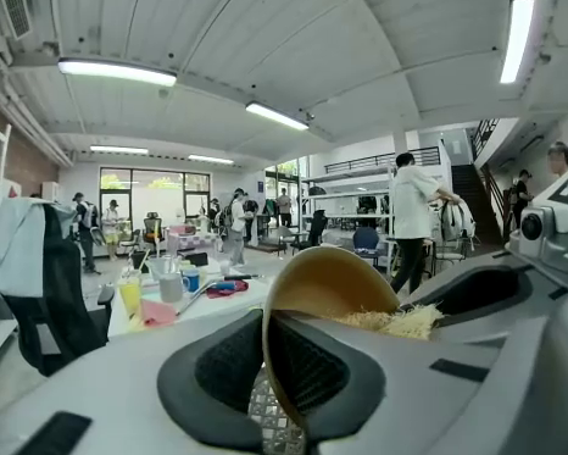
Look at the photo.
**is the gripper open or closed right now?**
it's closed on the rim of the tan container.

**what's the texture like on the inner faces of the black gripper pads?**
ridged, with a fine grid

**If I'm looking through this camera, how far away is the point at (178, 118)?**
about 8.9ft

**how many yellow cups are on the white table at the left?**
just one

**How far away from the viewer does the point at (205, 75) sit?**
about 5.9ft

**Which is the far one, the tan bowl at (335, 278) or the point at (151, 333)?**
the point at (151, 333)

